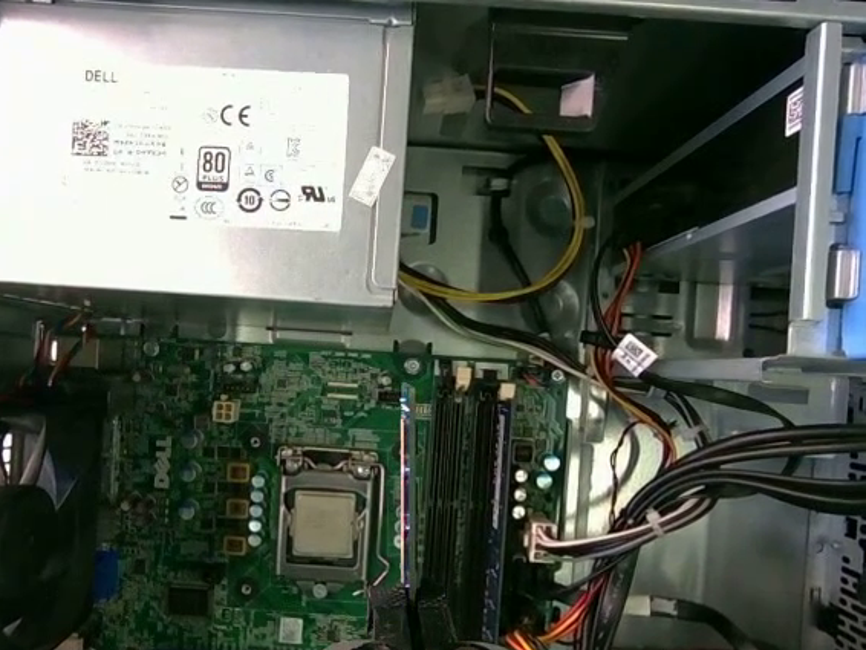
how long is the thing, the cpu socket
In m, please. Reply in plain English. The estimate for the length of the cpu socket is 0.066 meters.
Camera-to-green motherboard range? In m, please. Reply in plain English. From the look of it, the green motherboard is 0.303 meters from the camera.
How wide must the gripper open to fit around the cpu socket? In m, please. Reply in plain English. The width across the cpu socket works out to 0.046 meters.
